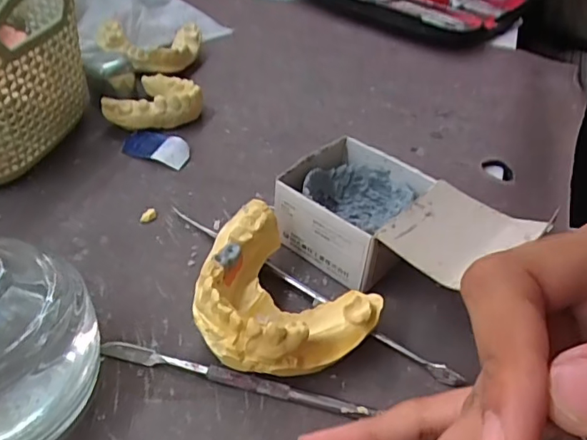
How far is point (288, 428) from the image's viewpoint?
0.610ft

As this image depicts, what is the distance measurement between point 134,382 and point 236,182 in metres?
0.128

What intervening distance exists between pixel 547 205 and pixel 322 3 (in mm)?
291

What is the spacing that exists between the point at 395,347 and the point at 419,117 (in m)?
0.192

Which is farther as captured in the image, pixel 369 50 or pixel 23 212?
pixel 369 50

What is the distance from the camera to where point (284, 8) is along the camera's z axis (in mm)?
480

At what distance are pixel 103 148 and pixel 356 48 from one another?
229 millimetres

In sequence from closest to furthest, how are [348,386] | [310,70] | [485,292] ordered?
[485,292], [348,386], [310,70]

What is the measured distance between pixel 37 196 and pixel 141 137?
68mm

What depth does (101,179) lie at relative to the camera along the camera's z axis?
0.923ft

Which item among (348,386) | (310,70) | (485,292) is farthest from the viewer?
(310,70)

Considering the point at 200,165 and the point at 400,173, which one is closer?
the point at 400,173

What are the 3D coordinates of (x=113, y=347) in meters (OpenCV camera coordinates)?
(-0.068, 0.049, 0.201)

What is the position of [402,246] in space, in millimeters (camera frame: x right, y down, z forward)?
(43, 10, 208)

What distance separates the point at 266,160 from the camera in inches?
12.18

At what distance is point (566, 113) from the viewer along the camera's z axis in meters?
0.401

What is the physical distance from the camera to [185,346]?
0.681ft

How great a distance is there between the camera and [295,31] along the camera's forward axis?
1.505ft

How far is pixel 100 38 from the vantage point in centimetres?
37.1

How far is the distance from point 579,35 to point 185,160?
628 mm

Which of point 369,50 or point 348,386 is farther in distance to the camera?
point 369,50

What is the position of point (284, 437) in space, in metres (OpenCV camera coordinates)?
(-0.003, 0.075, 0.183)

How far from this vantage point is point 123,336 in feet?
0.685
